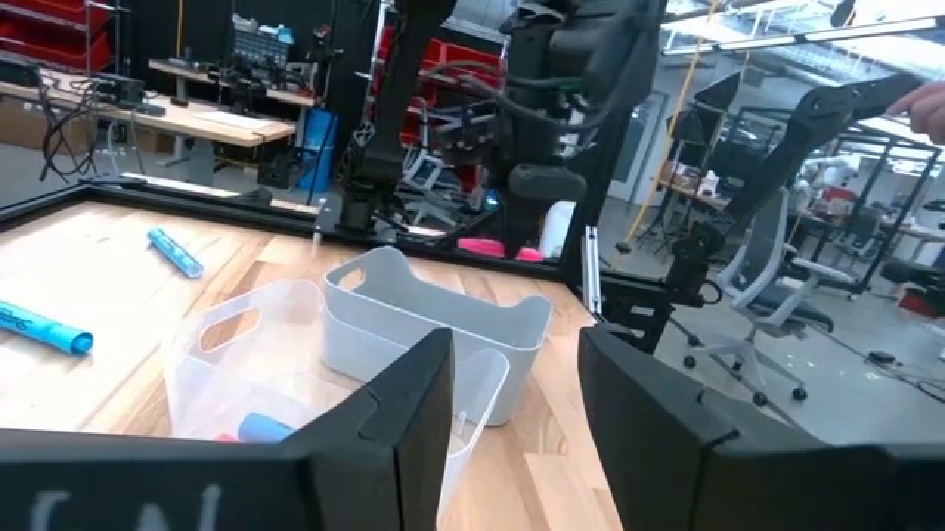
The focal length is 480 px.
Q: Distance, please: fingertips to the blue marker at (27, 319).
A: around 17.2 inches
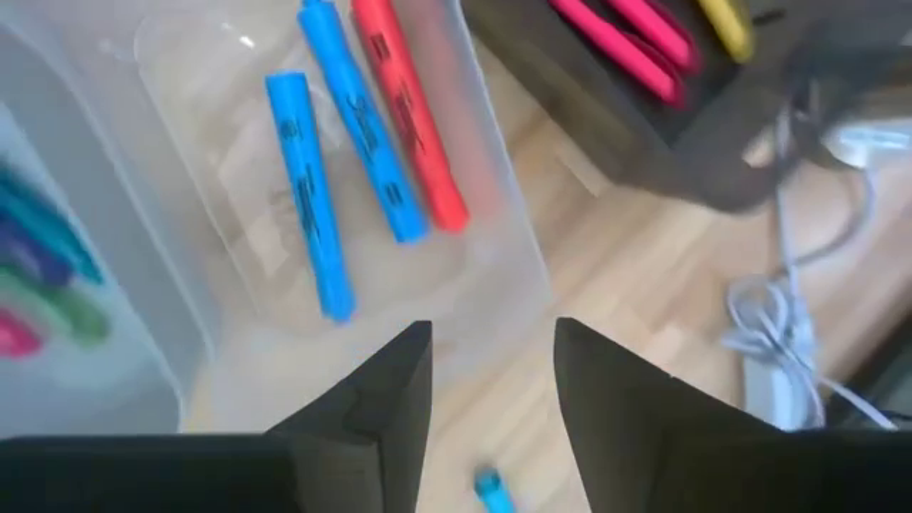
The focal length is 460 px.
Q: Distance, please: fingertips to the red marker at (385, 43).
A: around 6.4 inches
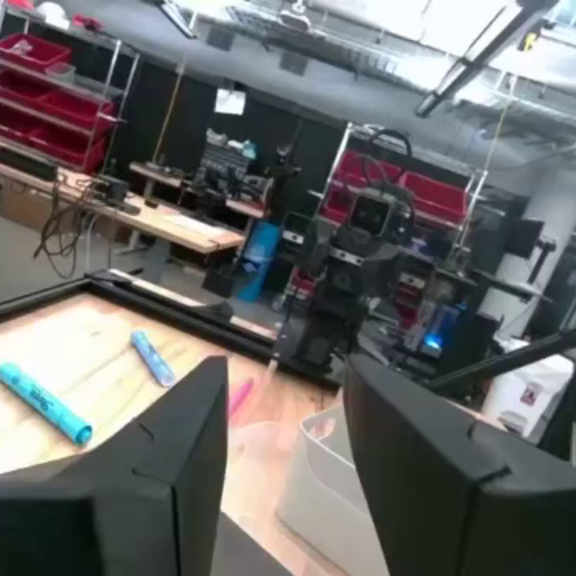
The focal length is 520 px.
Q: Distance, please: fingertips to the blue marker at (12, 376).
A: around 16.8 inches
